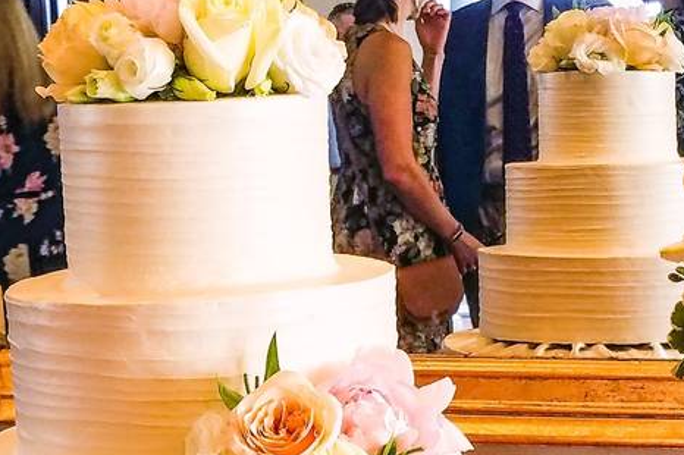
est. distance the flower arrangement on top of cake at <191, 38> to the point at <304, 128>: 0.09m
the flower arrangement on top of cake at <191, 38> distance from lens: 1.18m
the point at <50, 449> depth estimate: 1.22m
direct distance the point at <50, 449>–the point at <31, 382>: 0.04m
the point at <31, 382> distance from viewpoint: 1.23m
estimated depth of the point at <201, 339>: 1.18m
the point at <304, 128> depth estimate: 1.22m
